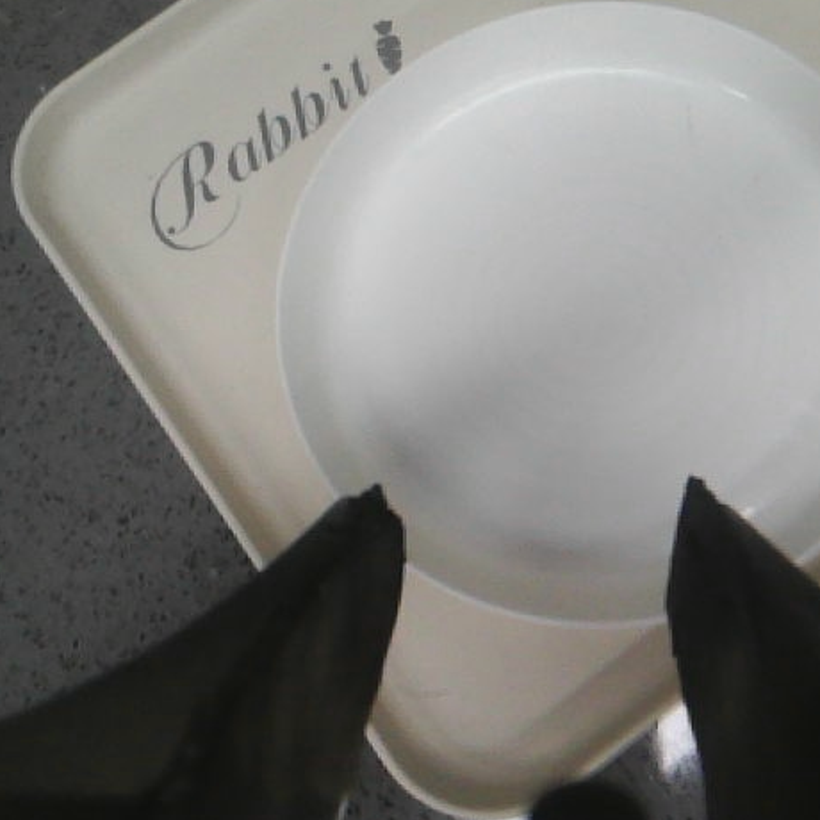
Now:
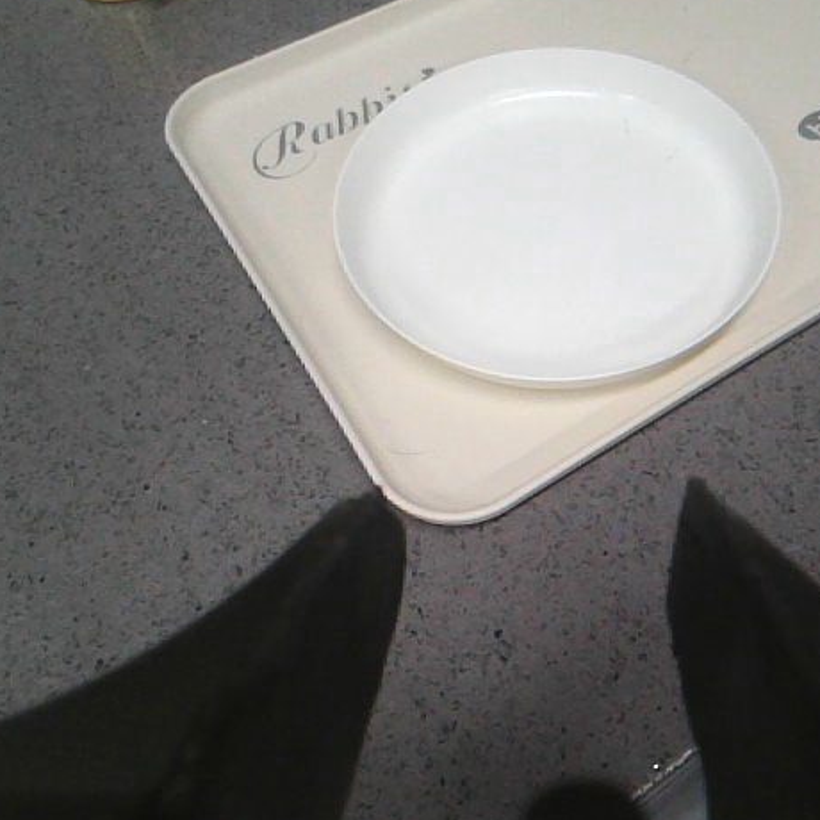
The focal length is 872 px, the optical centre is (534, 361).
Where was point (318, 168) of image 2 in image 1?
[245, 226]
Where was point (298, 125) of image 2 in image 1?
[206, 149]
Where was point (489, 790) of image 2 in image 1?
out of view
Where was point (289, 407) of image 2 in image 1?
hidden
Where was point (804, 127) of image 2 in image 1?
out of view
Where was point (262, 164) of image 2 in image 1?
[166, 226]
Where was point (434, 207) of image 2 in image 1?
[417, 289]
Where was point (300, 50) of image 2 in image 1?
[187, 14]
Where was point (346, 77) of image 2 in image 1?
[263, 49]
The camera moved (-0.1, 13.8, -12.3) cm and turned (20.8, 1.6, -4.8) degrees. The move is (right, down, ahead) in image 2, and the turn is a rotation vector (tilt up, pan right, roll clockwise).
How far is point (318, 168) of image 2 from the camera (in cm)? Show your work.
Match in image 1: (245, 226)
Lens distortion: small
With the camera's turn undone = (245, 226) rotated by (-20.8, -1.6, 4.8) degrees = (215, 521)
Disparity in y = 521 - 168 = 353 px
Pixels from centre = 521 - 361 = 160 px
Depth = (focal length * move down - pixels from centre * move ahead) / disparity = (872 * 13.8 - 160 * (-12.3)) / 353 = (12033.6 - (-1968)) / 353 = 14001.6 / 353 = 39.7 cm
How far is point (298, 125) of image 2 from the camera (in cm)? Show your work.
Match in image 1: (206, 149)
Lens distortion: small
With the camera's turn undone = (206, 149) rotated by (-20.8, -1.6, 4.8) degrees = (192, 442)
Disparity in y = 442 - 125 = 317 px
Pixels from centre = 442 - 361 = 81 px
Depth = (focal length * move down - pixels from centre * move ahead) / disparity = (872 * 13.8 - 81 * (-12.3)) / 317 = (12033.6 - (-996.3)) / 317 = 13029.9 / 317 = 41.1 cm
